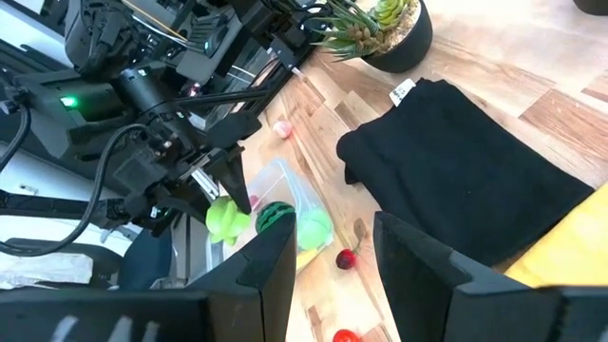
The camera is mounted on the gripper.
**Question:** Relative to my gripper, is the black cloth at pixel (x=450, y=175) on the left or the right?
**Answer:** right

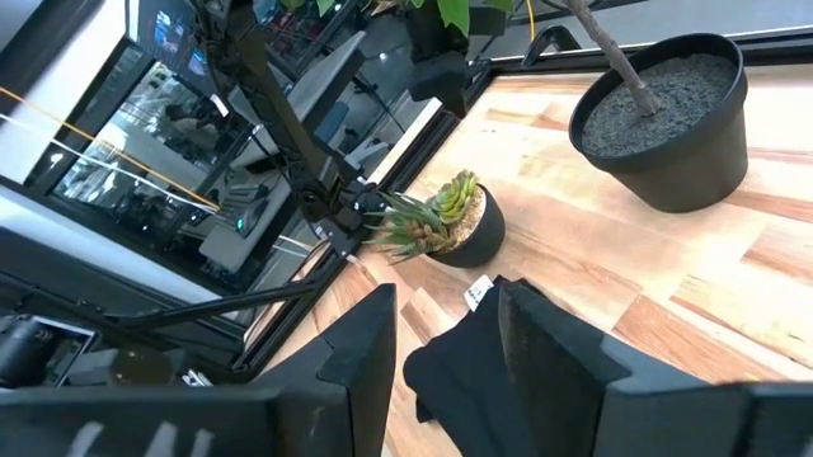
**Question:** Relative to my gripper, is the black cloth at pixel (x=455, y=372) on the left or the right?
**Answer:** right

